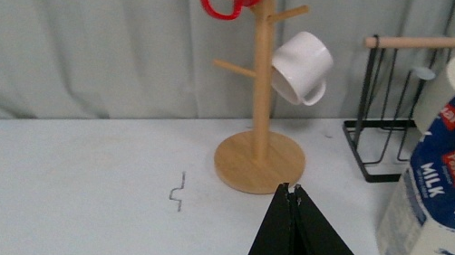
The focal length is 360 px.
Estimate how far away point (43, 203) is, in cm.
44.2
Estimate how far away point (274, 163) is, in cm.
49.0
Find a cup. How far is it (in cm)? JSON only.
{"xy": [301, 61], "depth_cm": 43.2}
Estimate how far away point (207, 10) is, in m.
0.345
